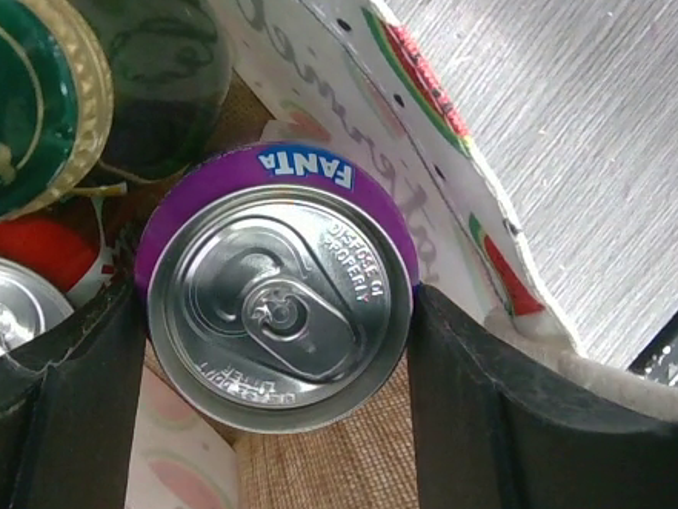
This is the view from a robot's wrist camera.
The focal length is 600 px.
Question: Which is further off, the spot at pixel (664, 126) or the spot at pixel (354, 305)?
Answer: the spot at pixel (664, 126)

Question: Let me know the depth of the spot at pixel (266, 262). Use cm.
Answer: 11.9 cm

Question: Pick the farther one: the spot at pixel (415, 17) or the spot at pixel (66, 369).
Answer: the spot at pixel (415, 17)

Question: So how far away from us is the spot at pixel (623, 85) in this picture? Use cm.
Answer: 27.9 cm

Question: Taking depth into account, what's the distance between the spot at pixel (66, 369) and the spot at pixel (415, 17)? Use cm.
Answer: 21.0 cm

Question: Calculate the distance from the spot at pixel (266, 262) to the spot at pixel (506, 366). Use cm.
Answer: 4.8 cm

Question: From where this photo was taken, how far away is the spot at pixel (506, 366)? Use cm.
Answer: 9.8 cm

